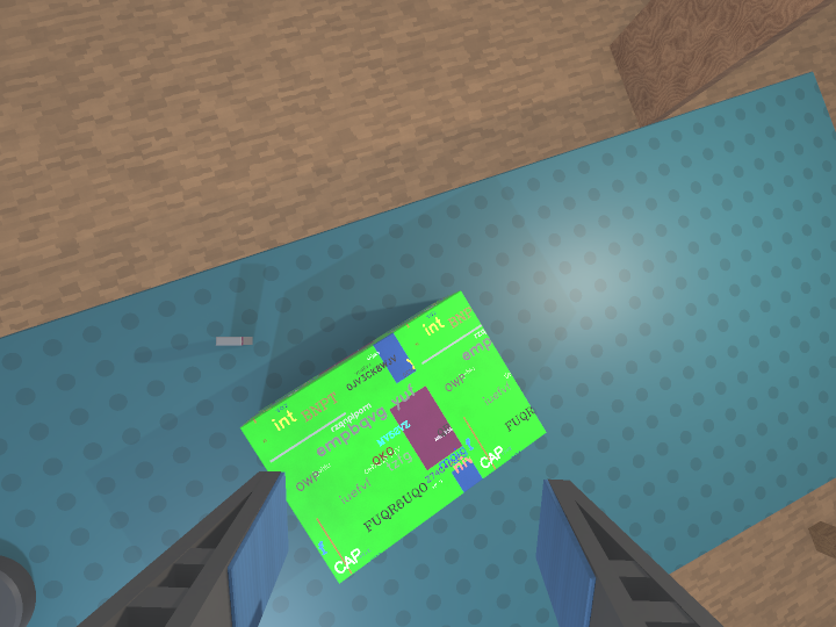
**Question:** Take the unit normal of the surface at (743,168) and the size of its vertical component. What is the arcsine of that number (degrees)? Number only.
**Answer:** 90

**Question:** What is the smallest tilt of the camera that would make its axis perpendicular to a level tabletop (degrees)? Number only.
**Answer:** 11

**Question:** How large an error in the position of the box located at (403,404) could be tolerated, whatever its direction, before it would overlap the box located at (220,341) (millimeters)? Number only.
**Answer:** 64

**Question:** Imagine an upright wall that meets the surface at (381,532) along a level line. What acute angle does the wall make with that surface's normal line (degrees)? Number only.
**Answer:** 0

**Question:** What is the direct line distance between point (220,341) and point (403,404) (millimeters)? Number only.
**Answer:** 182

